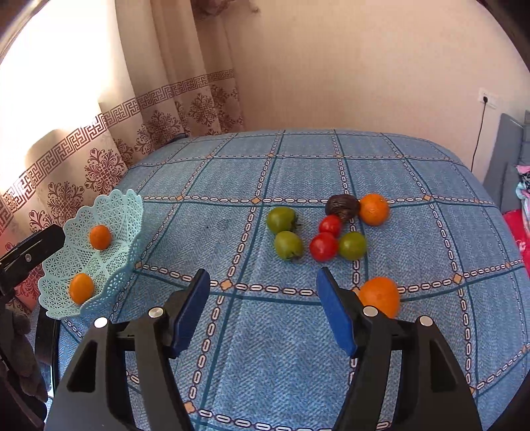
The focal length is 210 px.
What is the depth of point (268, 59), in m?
0.798
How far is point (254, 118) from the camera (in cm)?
105.0
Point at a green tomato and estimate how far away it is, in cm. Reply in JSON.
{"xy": [288, 243], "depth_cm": 19.4}
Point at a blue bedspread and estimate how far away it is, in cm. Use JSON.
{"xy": [264, 362], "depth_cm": 13.5}
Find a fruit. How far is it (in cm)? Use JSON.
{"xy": [380, 292], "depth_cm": 13.4}
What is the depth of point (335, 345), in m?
0.136
